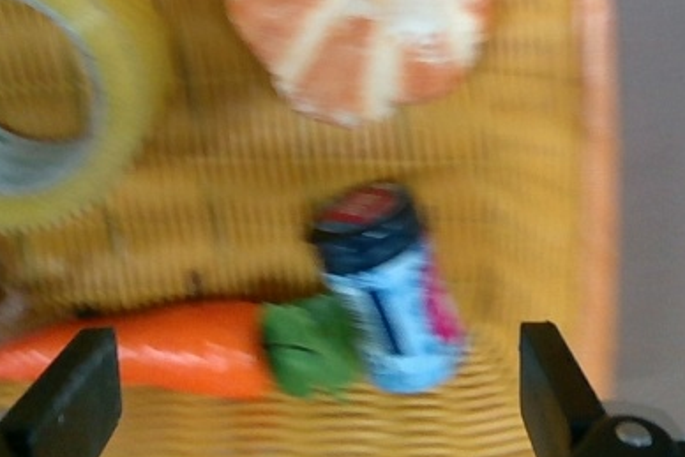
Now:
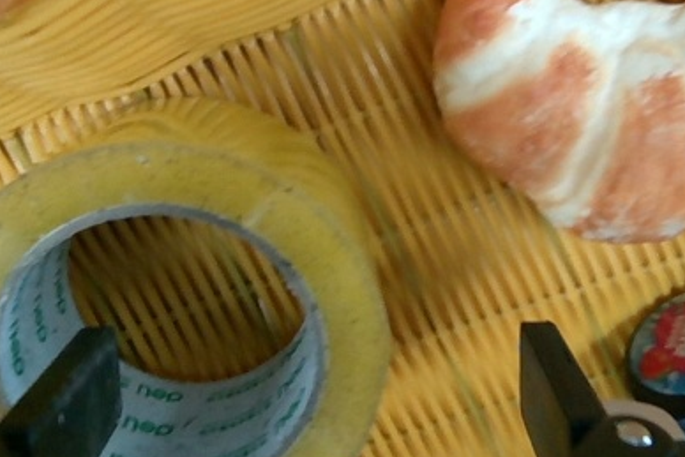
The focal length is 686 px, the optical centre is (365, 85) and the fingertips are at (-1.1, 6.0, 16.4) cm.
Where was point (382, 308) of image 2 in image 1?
[146, 107]
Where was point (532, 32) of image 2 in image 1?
out of view
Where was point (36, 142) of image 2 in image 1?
out of view
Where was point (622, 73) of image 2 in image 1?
[344, 7]
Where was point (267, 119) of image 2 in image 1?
out of view
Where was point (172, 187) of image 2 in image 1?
out of view
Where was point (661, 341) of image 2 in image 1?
[343, 205]
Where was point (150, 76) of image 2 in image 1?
out of view
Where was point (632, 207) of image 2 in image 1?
[318, 93]
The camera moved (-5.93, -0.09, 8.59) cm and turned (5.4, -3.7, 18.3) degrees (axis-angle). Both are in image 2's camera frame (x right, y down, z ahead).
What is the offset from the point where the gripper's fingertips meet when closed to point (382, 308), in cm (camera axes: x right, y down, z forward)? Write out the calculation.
Same point in image 1: (146, 107)
Lens distortion: small
Without the rotation = (146, 107) rotated by (-5.4, 3.7, -18.3) degrees = (219, 231)
Shift in x = 219 - 382 = -163 px
Pixels from centre = 219 - 365 = -146 px
Depth = (focal length · move right - pixels from centre · move ahead) / shift = (686 · (-5.93) - (-146) · 8.59) / (-163) = (-4067.98 - (-1254.14)) / (-163) = -2813.84 / (-163) = 17.3 cm
Right of the camera = (x - centre x) · depth / focal length = (382 - 365) · 17.3 / 686 = 0.4 cm
Down from the camera = (y - centre y) · depth / focal length = (308 - 85) · 17.3 / 686 = 5.6 cm
From the fingertips = (right, down, depth) - fingertips = (0.4, 5.6, 17.3) - (-1.1, 6.0, 16.4) = (1.5, -0.4, 0.9) cm
Is that point where the fingertips would close? maybe
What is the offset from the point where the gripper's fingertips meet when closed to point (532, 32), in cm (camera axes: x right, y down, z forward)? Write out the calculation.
Same point in image 1: out of view, so can't triangulate
Estimated depth ≈ 16.3 cm
Right of the camera = (x - centre x) · depth / focal length = (532 - 365) · 16.3 / 686 = 4.0 cm
Down from the camera = (y - centre y) · depth / focal length = (32 - 85) · 16.3 / 686 = -1.3 cm
From the fingertips = (right, down, depth) - fingertips = (4.0, -1.3, 16.3) - (-1.1, 6.0, 16.4) = (5.1, -7.3, -0.1) cm
Is that point where the fingertips would close? no
